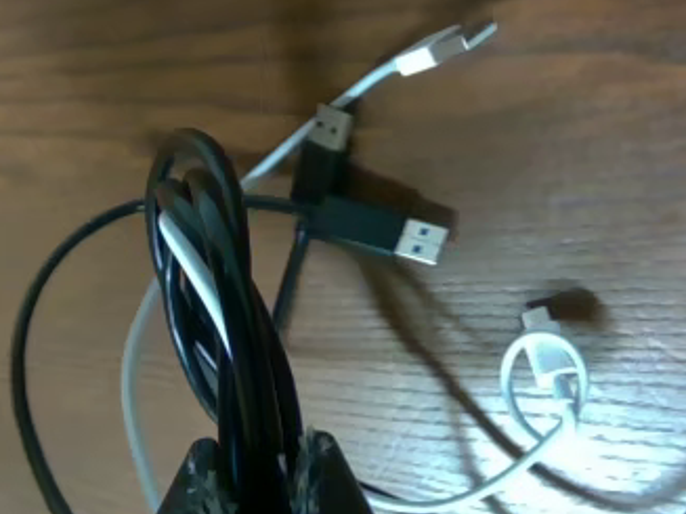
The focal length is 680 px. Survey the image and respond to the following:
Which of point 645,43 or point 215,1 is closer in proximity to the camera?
point 645,43

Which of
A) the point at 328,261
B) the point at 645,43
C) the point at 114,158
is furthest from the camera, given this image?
the point at 114,158

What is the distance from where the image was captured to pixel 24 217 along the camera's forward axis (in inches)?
11.67

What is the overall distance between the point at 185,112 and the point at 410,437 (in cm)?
13.9

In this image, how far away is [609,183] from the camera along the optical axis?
0.616ft

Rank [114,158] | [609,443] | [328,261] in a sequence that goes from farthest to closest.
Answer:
[114,158] → [328,261] → [609,443]

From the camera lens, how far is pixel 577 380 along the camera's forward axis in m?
0.199

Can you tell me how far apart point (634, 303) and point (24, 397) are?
27.1cm

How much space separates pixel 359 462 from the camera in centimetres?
23.7

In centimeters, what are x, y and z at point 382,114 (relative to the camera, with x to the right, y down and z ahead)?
(1.1, -4.4, 21.2)

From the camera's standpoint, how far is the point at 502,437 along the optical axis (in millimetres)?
213

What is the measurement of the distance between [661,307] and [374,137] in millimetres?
92

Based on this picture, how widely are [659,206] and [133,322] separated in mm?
194

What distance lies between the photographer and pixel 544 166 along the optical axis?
0.194 metres

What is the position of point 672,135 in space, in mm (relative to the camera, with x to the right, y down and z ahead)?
(80, -30, 180)

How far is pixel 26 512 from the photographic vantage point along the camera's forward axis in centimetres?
33.4

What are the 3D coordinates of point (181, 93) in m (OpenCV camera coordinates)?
(-0.060, -0.060, 0.245)

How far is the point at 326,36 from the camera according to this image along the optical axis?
21.6 centimetres

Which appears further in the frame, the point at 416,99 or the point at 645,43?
the point at 416,99

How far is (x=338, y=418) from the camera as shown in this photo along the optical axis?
23.8 cm

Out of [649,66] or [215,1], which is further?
[215,1]

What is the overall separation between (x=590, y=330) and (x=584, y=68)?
0.070m

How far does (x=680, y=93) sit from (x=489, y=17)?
52 mm
